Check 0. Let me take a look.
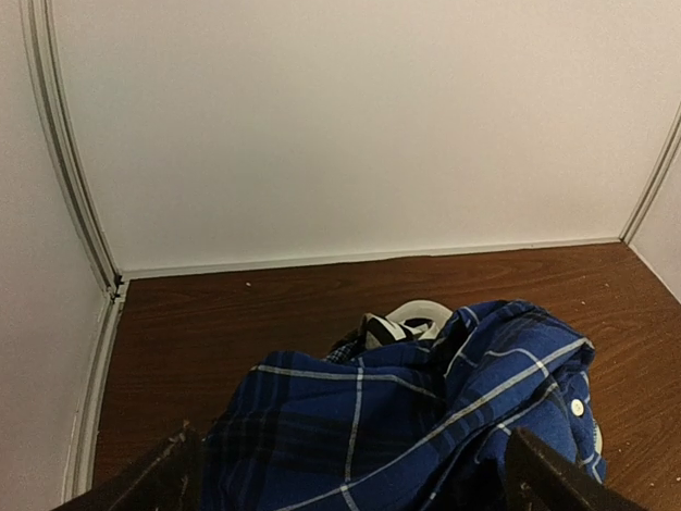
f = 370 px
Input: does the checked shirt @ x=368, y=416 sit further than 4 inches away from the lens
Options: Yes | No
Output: Yes
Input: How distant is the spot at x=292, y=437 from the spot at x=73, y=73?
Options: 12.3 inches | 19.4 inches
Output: 19.4 inches
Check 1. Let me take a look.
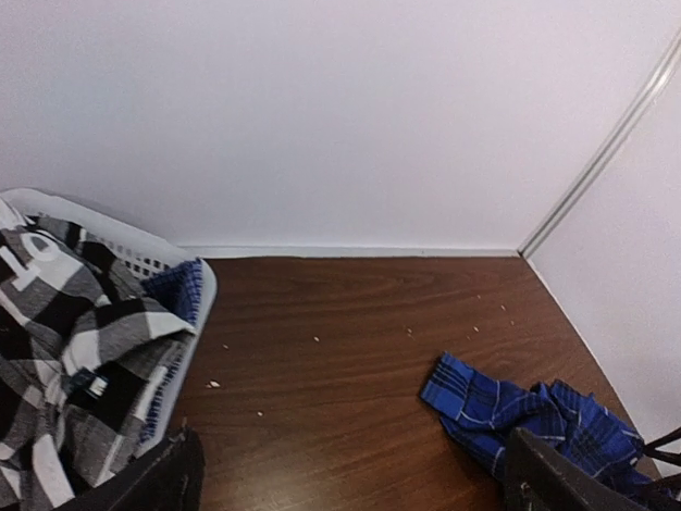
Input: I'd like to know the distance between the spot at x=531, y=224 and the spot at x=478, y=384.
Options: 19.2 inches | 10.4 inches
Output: 19.2 inches
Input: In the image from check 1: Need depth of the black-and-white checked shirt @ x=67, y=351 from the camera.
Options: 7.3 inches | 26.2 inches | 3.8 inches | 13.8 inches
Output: 7.3 inches
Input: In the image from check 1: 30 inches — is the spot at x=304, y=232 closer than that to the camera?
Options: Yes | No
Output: Yes
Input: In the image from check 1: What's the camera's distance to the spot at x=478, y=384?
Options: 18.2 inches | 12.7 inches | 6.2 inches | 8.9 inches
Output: 18.2 inches
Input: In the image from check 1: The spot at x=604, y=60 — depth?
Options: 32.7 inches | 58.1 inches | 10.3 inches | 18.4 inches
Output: 18.4 inches
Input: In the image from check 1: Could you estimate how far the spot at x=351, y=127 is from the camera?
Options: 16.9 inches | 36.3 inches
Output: 16.9 inches
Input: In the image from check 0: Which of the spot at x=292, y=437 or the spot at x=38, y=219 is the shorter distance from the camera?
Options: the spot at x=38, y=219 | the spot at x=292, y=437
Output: the spot at x=292, y=437
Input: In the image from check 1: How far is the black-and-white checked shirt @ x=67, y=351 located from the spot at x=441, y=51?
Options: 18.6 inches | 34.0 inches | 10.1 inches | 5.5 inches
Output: 18.6 inches
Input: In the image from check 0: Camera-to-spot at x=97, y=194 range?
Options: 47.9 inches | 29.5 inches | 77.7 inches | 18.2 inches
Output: 18.2 inches
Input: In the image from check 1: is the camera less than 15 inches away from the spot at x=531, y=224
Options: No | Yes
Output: No
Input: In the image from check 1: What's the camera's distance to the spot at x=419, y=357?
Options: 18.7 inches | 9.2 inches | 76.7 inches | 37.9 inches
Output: 18.7 inches
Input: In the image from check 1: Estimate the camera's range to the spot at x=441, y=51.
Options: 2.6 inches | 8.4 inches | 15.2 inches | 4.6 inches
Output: 15.2 inches
